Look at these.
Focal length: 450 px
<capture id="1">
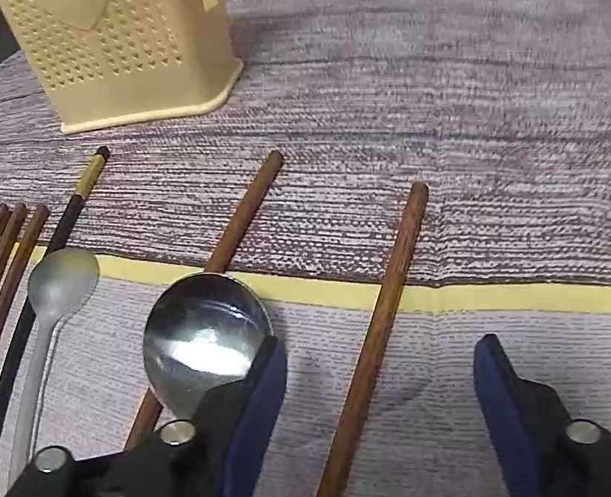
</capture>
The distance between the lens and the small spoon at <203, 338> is 136 mm.
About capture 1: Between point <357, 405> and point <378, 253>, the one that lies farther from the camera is point <378, 253>.
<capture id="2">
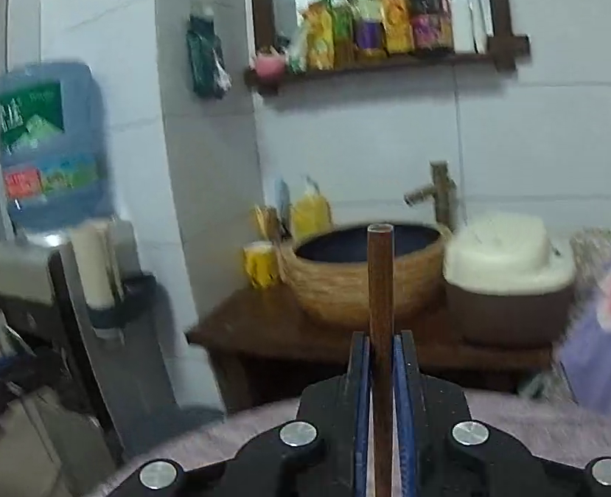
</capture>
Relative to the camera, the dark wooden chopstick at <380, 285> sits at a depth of 119 mm.
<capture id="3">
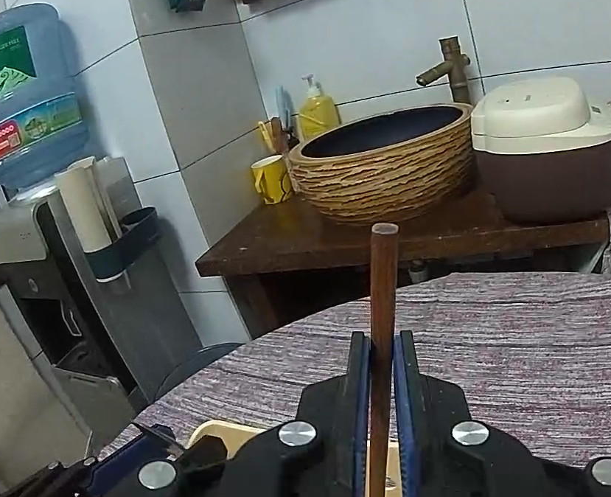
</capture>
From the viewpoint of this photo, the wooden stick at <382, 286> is 119 mm away.
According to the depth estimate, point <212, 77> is 1030 mm from the camera.
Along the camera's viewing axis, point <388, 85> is 1062 mm out.
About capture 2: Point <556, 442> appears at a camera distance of 471 mm.
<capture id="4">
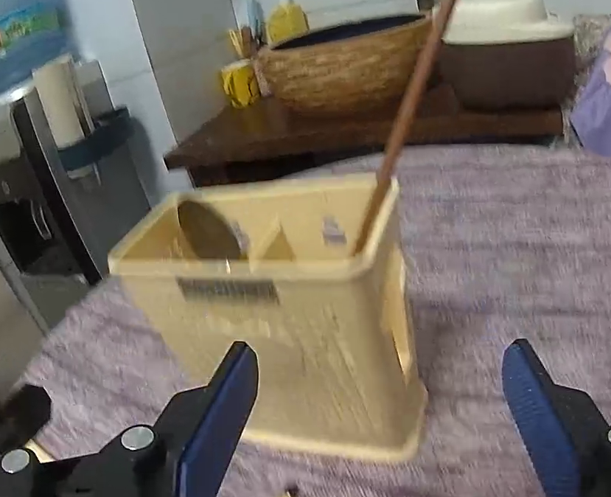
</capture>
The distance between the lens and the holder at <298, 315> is 188 mm.
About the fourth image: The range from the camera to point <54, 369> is 412 mm.
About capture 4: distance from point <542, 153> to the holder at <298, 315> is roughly 441 mm
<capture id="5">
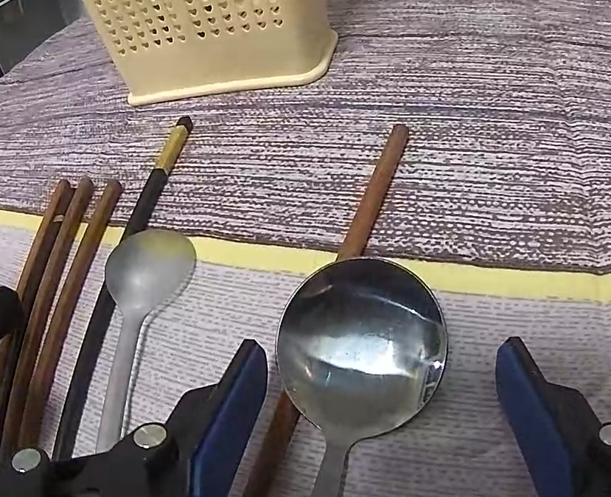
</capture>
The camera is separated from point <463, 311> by 131 mm.
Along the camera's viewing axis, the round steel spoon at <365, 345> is 108 mm out.
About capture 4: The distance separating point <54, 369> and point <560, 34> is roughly 784 mm.
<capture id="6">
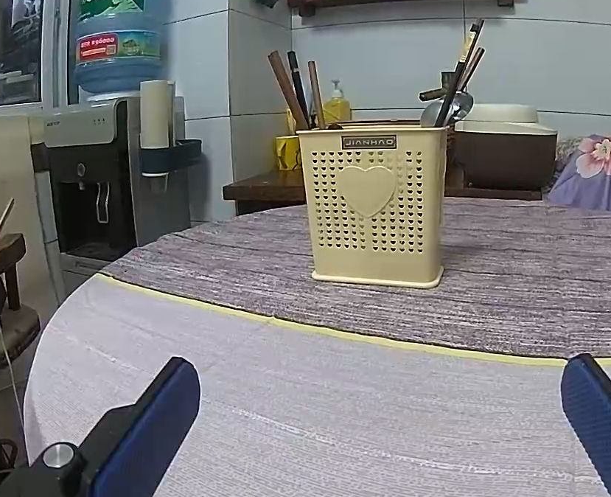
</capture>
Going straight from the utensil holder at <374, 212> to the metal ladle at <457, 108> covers 132 mm.
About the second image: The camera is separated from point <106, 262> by 895 mm.
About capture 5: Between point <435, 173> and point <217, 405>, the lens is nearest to point <217, 405>.
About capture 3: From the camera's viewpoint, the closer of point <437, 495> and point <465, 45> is point <437, 495>.
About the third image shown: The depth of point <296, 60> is 1125 mm.
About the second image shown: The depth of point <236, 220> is 1237 mm.
